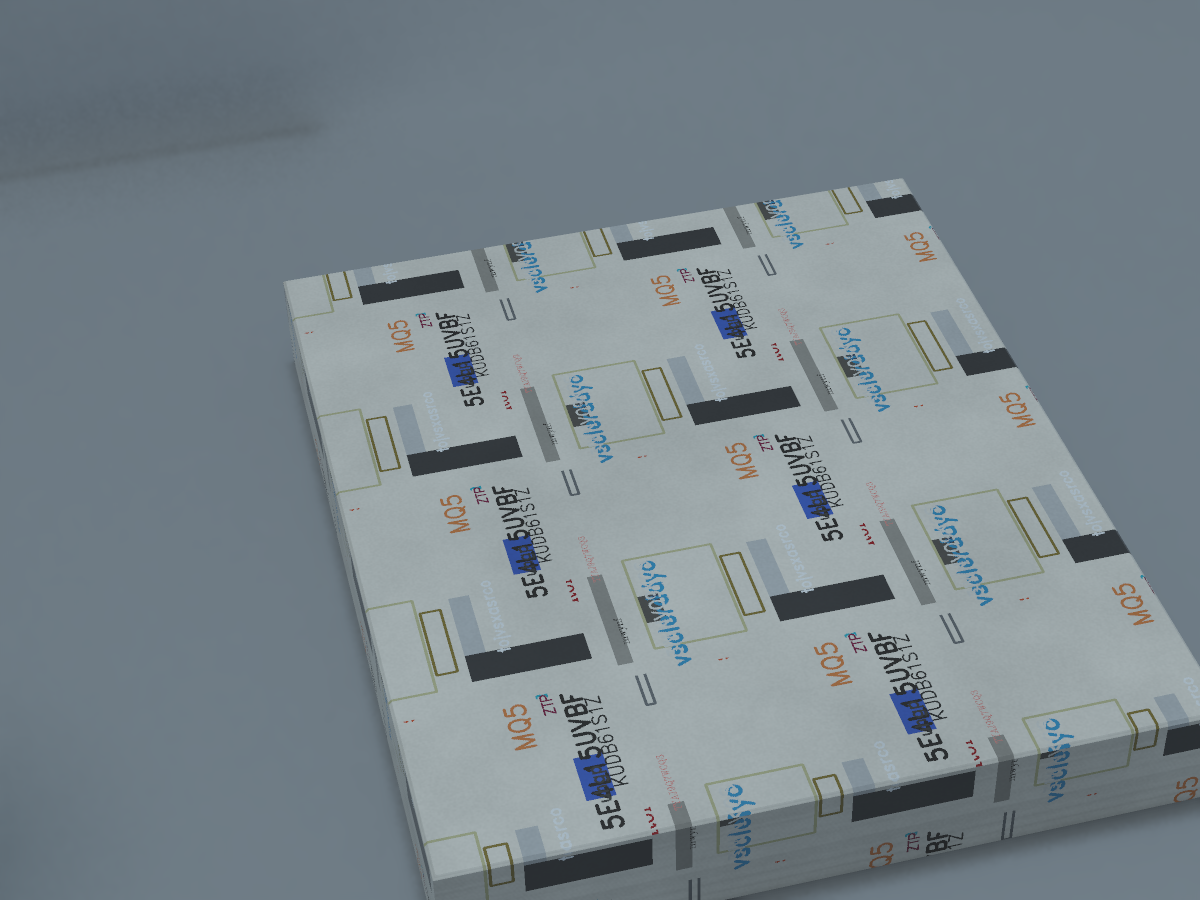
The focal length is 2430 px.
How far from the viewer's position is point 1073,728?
0.551 m

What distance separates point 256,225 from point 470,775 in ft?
0.879

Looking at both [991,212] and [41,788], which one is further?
[991,212]

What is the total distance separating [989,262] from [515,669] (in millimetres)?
239

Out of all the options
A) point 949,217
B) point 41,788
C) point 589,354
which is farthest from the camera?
point 949,217

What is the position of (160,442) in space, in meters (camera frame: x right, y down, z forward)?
(-0.123, -0.002, 0.680)

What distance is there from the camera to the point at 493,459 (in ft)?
2.054

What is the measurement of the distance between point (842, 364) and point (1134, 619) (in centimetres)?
11.6

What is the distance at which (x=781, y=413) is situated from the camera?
2.089 feet

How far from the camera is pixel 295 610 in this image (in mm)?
628

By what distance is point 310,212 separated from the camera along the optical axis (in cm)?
76.2

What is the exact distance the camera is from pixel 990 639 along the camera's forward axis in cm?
57.2

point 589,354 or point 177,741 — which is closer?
point 177,741

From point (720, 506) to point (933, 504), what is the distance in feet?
0.175

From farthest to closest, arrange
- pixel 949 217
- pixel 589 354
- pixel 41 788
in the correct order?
1. pixel 949 217
2. pixel 589 354
3. pixel 41 788

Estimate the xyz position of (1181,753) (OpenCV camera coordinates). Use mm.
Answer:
(134, 70, 559)

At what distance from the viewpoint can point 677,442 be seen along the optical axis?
629 mm

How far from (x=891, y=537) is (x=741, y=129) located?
0.230 meters

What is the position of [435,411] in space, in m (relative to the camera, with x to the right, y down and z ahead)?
(-0.043, -0.010, 0.641)

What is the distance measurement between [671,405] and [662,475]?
1.10 inches

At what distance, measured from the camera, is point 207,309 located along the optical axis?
0.726m

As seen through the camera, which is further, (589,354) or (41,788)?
(589,354)

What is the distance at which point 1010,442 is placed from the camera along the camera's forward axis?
24.63 inches
